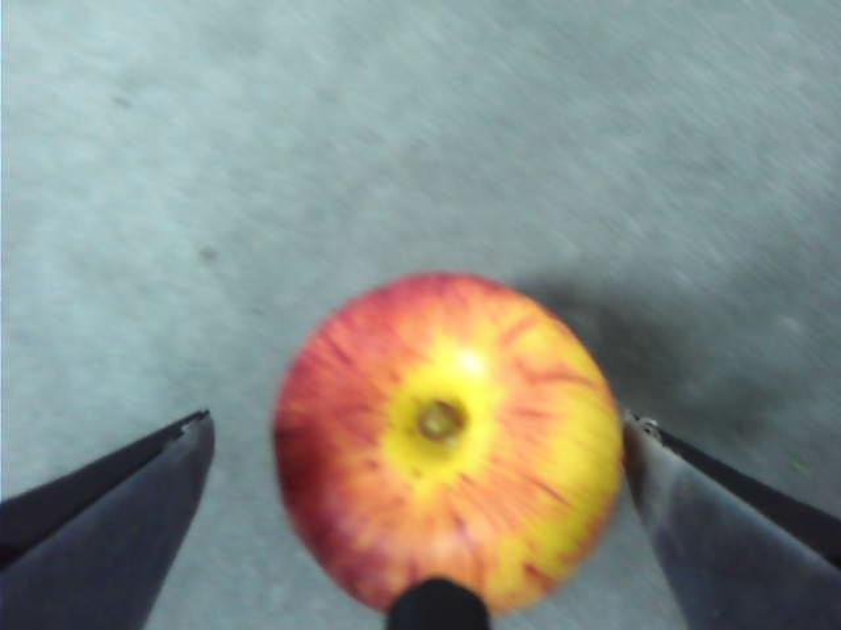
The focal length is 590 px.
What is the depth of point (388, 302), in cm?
11.1
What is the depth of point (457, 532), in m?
0.099
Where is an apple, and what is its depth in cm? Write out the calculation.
Location: (448, 425)
Endpoints: (274, 438), (620, 446)
Apparent size = √((620 − 274)² + (446 − 438)²) = 346 px
Physical size ≈ 6.3 cm
Distance = focal length × physical size / apparent size = 590 × 6.3 / 346 = 10.7 cm
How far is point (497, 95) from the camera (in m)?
0.181
